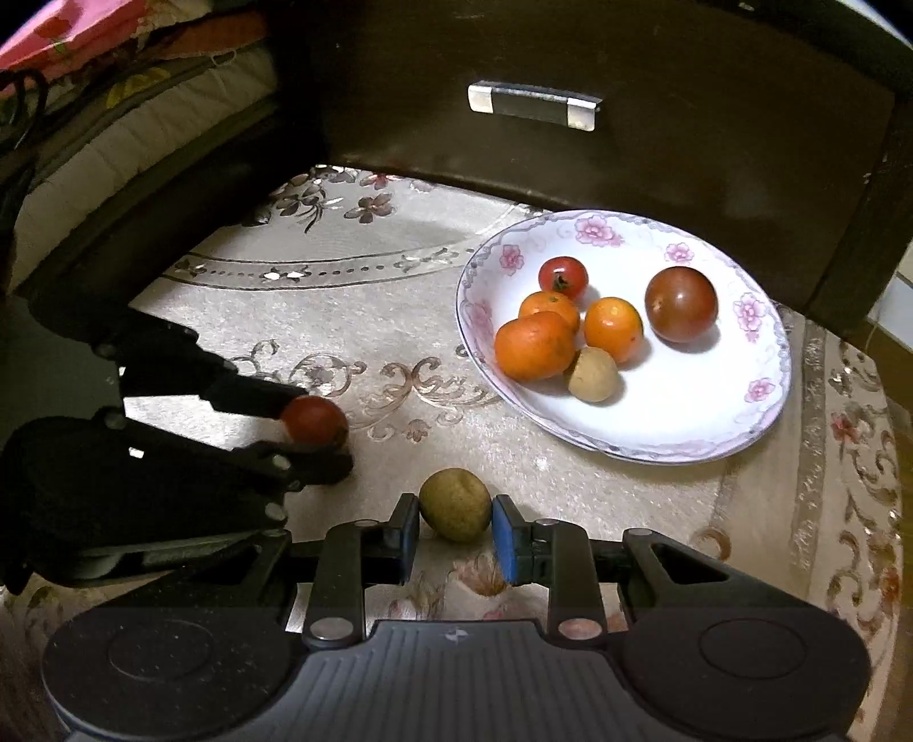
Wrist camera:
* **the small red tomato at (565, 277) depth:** 0.211 m
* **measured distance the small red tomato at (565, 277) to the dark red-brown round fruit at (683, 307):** 0.064 m
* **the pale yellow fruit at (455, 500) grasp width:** 0.025 m
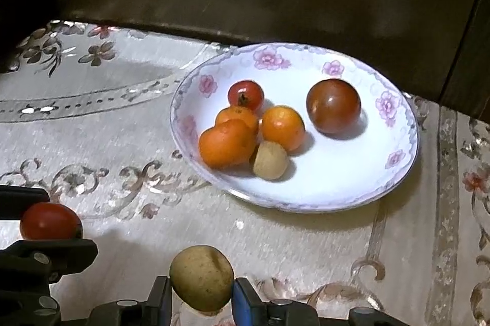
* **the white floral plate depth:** 0.249 m
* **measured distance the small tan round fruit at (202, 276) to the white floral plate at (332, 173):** 0.152 m
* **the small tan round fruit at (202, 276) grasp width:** 0.026 m
